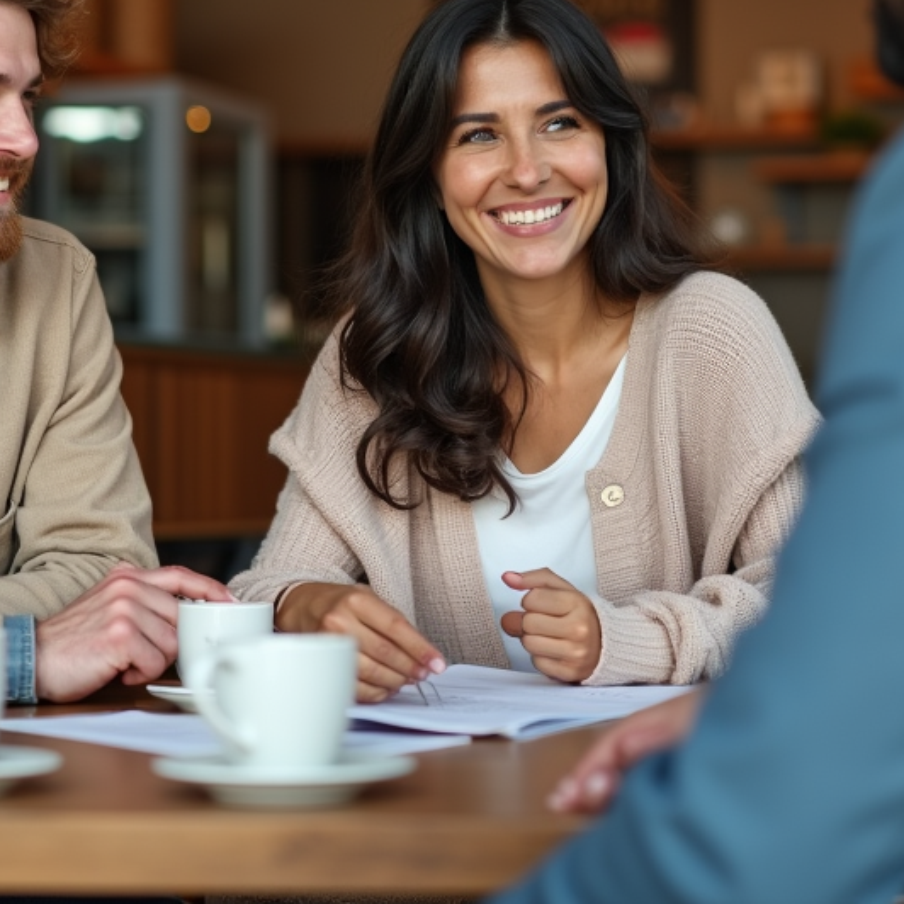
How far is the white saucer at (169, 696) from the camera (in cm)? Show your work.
Endpoints: (146, 685), (197, 712)
Actual size ≈ 4.4 cm
Size in pixels = √((197 - 146)² + (712 - 685)²) = 58 px
Focal length ≈ 2050 px
Depth = focal length · actual size / size in pixels = 2050 · 4.4 / 58 = 155.5 cm
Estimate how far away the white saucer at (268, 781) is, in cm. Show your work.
Endpoints: (155, 773), (415, 763)
Actual size ≈ 13.9 cm
Size in pixels = √((415 - 155)² + (773 - 763)²) = 260 px
Depth = focal length · actual size / size in pixels = 2050 · 13.9 / 260 = 109.6 cm
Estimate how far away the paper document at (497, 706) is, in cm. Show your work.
Endpoints: (348, 712), (687, 688)
Actual size ≈ 25.5 cm
Size in pixels = √((687 - 348)² + (712 - 688)²) = 340 px
Depth = focal length · actual size / size in pixels = 2050 · 25.5 / 340 = 153.8 cm
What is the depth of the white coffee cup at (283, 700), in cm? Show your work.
Endpoints: (189, 684), (356, 684)
Actual size ≈ 9.1 cm
Size in pixels = 356 - 189 = 167 px
Depth = focal length · actual size / size in pixels = 2050 · 9.1 / 167 = 111.7 cm
